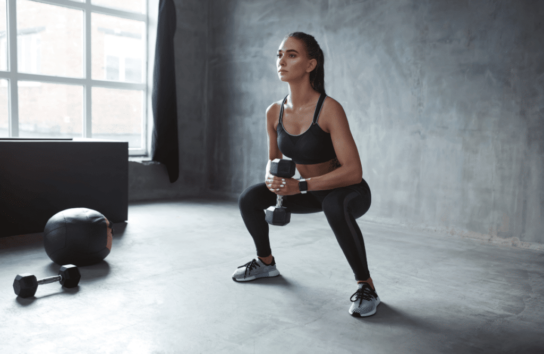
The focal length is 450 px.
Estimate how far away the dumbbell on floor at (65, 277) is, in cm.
206.1
